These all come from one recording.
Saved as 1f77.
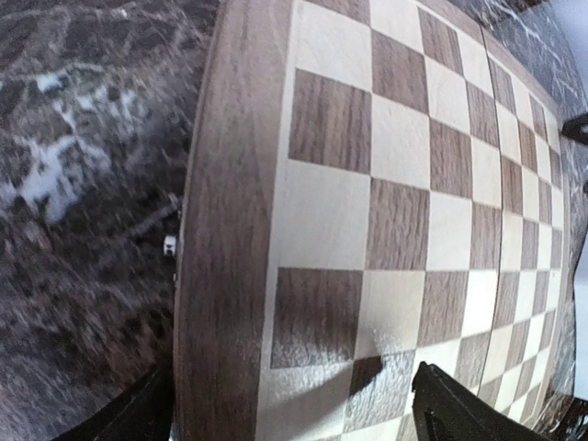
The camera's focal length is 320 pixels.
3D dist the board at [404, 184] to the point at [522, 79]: 0.158 metres
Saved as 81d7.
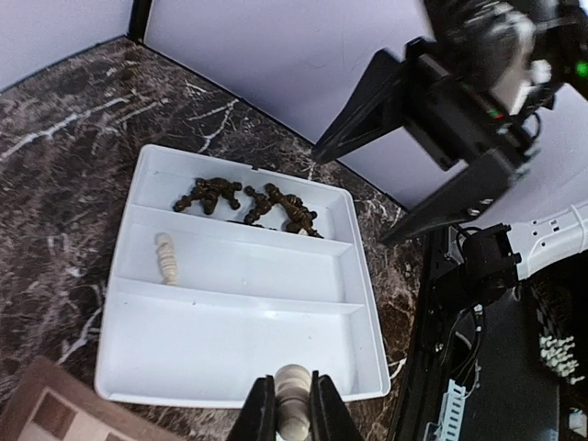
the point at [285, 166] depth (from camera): 0.468 metres
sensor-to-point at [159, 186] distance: 0.352 metres
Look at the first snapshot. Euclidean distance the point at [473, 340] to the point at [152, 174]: 0.154 metres
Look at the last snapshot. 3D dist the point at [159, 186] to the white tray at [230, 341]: 0.195 metres
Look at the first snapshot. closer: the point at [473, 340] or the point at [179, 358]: the point at [179, 358]
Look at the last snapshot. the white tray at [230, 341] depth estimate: 0.288 metres
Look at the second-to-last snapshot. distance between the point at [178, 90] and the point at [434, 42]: 0.117 metres
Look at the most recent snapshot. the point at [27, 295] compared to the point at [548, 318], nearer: the point at [27, 295]
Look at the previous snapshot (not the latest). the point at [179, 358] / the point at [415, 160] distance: 0.104 metres
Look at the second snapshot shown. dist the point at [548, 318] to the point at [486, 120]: 0.715 metres
